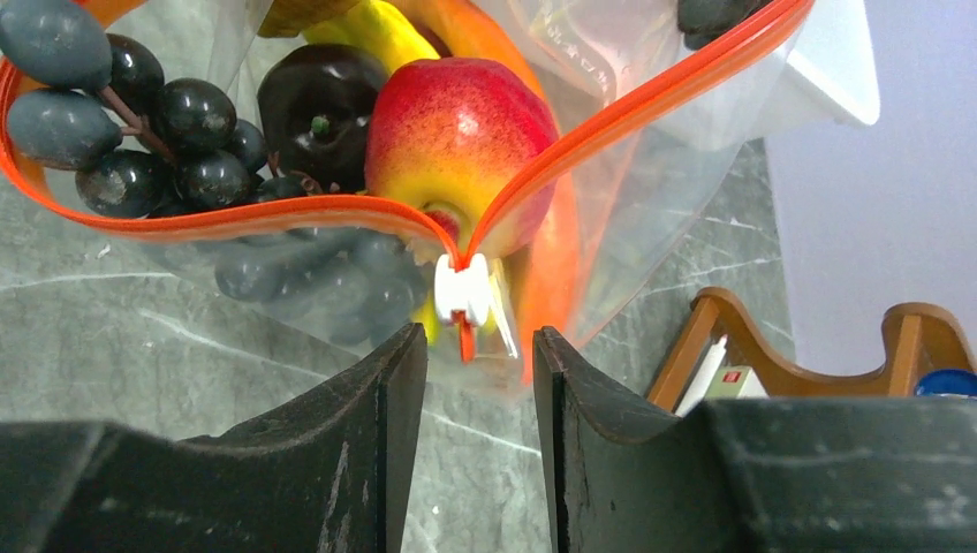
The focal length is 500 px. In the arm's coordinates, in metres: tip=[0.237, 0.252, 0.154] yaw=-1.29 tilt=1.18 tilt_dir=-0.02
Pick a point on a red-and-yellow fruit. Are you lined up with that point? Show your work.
Red-and-yellow fruit: pixel (461, 128)
Where the gripper would land if it went straight down: (329, 357)
Offset right in the picture ≈ -0.009 m, ignoring height (the point only appears right of the landing spot because of the viewpoint)
Offset up in the picture ≈ 0.064 m
Picture right, in the arm's axes = (cos(yaw), sin(yaw)) = (cos(-1.29), sin(-1.29)) = (0.277, -0.961)
Picture up, in the arm's axes = (-sin(yaw), cos(yaw)) = (0.961, 0.277)
Move = offset right · picture right + offset up · picture up = -0.009 · (0.277, -0.961) + 0.064 · (0.961, 0.277) = (0.059, 0.026) m
Goal = tip + move = (0.237, 0.252) + (0.059, 0.026) = (0.296, 0.278) m
Length of the move = √(0.059² + 0.026²) = 0.064 m
Lined up (within 0.02 m)? 0.064 ≥ 0.02, so no
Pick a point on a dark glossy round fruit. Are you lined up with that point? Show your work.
Dark glossy round fruit: pixel (316, 97)
Where the gripper would land if it went straight down: (329, 357)
Offset right in the picture ≈ -0.040 m
Offset up in the picture ≈ 0.093 m
Picture right, in the arm's axes = (cos(yaw), sin(yaw)) = (cos(-1.29), sin(-1.29)) = (0.277, -0.961)
Picture up, in the arm's axes = (-sin(yaw), cos(yaw)) = (0.961, 0.277)
Move = offset right · picture right + offset up · picture up = -0.040 · (0.277, -0.961) + 0.093 · (0.961, 0.277) = (0.078, 0.064) m
Goal = tip + move = (0.237, 0.252) + (0.078, 0.064) = (0.315, 0.316) m
Length of the move = √(0.078² + 0.064²) = 0.101 m
Lined up (within 0.02 m)? 0.101 ≥ 0.02, so no
